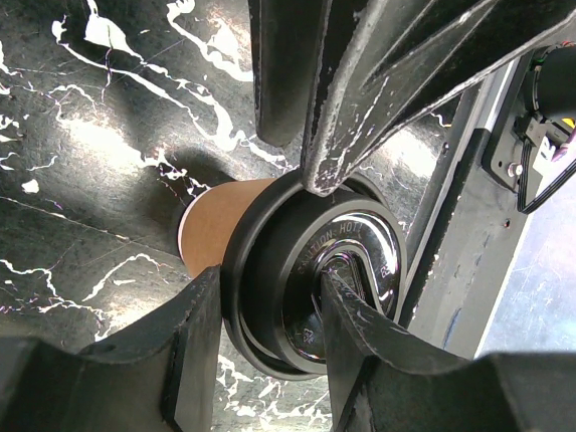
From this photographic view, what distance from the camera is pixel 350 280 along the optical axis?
6.09 inches

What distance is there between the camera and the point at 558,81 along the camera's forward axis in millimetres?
345

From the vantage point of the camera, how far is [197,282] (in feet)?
0.403

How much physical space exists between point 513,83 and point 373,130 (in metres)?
0.325

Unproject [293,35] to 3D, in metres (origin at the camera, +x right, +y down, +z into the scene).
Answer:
(0.001, -0.048, 0.107)

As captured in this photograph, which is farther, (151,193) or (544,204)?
(544,204)

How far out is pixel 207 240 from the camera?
6.70 inches

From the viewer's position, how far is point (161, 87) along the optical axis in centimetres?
20.4

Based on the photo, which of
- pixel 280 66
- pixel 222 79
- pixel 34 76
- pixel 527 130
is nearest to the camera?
pixel 280 66

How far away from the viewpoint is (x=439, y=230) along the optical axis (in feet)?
1.154

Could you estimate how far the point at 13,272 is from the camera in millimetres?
180

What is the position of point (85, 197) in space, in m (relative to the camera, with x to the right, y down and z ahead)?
(-0.100, -0.009, 0.192)

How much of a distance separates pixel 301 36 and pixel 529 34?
5.7 cm

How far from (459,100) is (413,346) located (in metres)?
0.309

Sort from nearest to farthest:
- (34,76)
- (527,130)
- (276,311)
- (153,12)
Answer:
(276,311) → (34,76) → (153,12) → (527,130)

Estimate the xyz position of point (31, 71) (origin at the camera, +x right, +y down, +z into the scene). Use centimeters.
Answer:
(-11.4, -6.4, 17.3)

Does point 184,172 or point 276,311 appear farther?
point 184,172

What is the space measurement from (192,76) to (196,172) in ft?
0.168

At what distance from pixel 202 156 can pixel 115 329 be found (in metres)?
0.107

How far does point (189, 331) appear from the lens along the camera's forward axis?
8.5 cm

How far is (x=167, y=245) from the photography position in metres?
0.218

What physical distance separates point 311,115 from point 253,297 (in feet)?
0.222

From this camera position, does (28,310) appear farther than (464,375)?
Yes
